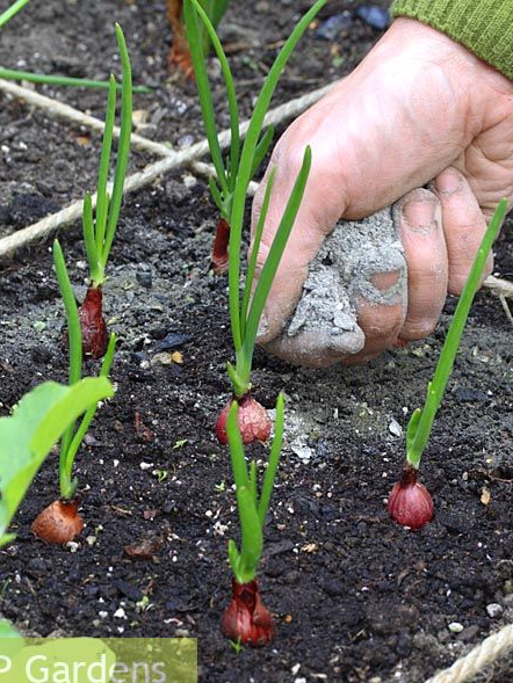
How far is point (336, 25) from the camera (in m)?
1.339
